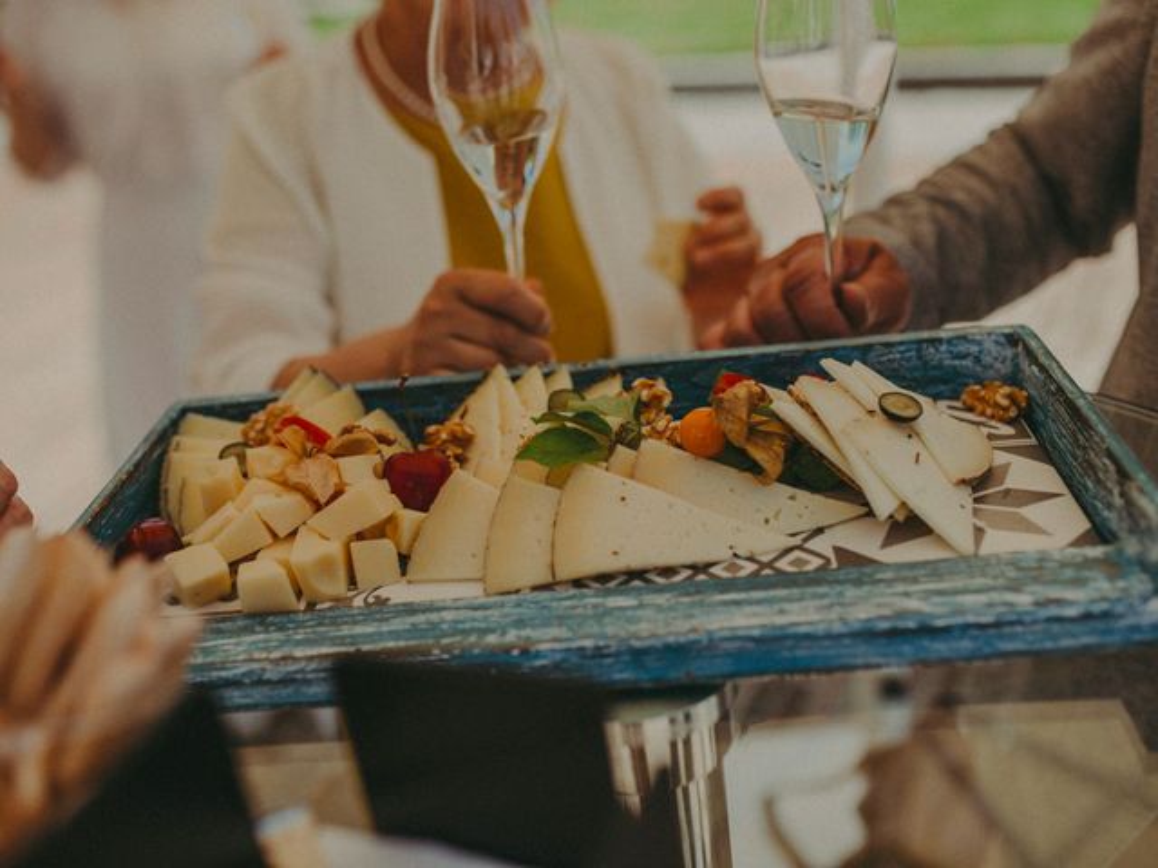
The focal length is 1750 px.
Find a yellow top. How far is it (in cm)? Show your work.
Location: (541, 245)
Edge pixels: (391, 107), (612, 348)
Size in pixels = sqrt((612 - 391)^2 + (348 - 107)^2) = 327 px
Physical size: about 26.5 cm
Depth = focal length * physical size / size in pixels = 1750 * 26.5 / 327 = 141.8 cm
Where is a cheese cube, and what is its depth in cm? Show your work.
Location: (355, 510)
Edge pixels: (312, 528), (391, 494)
Size in pixels = sqrt((391 - 312)^2 + (528 - 494)^2) = 86 px
Physical size: about 4.0 cm
Depth = focal length * physical size / size in pixels = 1750 * 4.0 / 86 = 81.4 cm
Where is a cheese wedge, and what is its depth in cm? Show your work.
Location: (643, 528)
Edge pixels: (556, 521), (791, 543)
Size in pixels = sqrt((791 - 556)^2 + (543 - 521)^2) = 236 px
Physical size: about 10.4 cm
Depth = focal length * physical size / size in pixels = 1750 * 10.4 / 236 = 77.1 cm
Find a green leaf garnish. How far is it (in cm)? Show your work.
Location: (563, 447)
Edge pixels: (520, 449), (608, 445)
Size in pixels = sqrt((608 - 520)^2 + (449 - 445)^2) = 88 px
Physical size: about 4.1 cm
Depth = focal length * physical size / size in pixels = 1750 * 4.1 / 88 = 81.5 cm
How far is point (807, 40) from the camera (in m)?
0.84
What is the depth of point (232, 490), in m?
0.84
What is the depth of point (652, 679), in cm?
69.3
